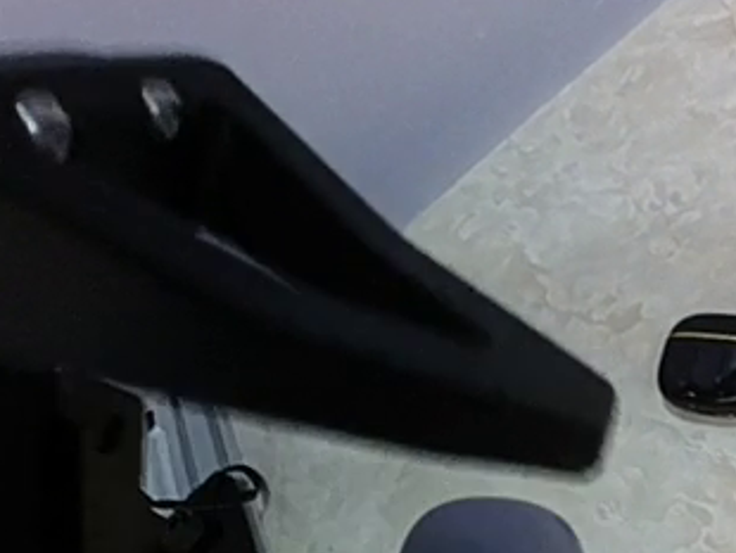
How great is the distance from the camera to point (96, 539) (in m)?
0.136

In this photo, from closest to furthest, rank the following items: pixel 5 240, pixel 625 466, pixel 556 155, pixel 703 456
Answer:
pixel 5 240
pixel 703 456
pixel 625 466
pixel 556 155

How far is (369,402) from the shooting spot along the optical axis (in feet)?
0.229

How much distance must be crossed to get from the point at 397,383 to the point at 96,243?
0.028m

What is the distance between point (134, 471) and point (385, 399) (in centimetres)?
9.0

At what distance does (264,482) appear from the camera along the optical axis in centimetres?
48.4

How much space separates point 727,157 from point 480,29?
19.9cm

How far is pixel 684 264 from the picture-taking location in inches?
14.76

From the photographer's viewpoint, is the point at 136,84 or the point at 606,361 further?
the point at 606,361

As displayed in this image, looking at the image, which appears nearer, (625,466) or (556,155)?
(625,466)

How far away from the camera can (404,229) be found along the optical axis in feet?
1.908

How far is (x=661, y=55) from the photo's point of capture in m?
0.468

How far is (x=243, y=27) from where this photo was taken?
0.474 meters

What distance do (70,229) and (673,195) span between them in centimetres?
38.7

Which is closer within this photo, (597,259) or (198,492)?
(597,259)

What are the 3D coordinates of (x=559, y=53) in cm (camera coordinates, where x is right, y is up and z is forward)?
(13.1, 15.9, 54.7)

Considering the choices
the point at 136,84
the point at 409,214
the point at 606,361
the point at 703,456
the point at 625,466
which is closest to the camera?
the point at 136,84

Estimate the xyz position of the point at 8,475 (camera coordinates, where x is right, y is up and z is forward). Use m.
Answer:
(-0.057, -0.029, 0.115)

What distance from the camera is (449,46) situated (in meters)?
0.522

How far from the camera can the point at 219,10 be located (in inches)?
18.30

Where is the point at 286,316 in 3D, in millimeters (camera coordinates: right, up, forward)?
(-7, -3, 67)

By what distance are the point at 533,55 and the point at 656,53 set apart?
0.317ft

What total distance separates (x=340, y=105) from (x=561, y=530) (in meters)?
0.451
